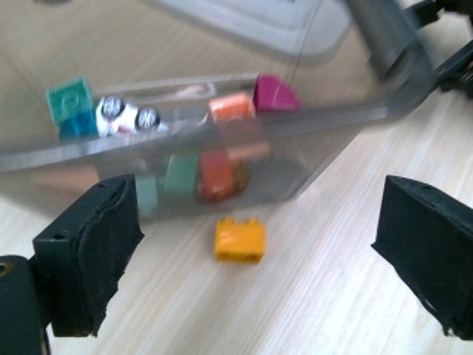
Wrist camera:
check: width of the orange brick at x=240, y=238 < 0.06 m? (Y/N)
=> Y.
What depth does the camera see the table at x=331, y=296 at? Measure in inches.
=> Estimated at 8.6 in.
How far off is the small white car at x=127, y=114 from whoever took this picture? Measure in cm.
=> It's 22.3 cm away.
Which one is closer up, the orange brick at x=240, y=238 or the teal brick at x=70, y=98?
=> Going with the orange brick.
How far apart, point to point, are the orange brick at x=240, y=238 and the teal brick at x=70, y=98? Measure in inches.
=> My estimate is 6.9 in.
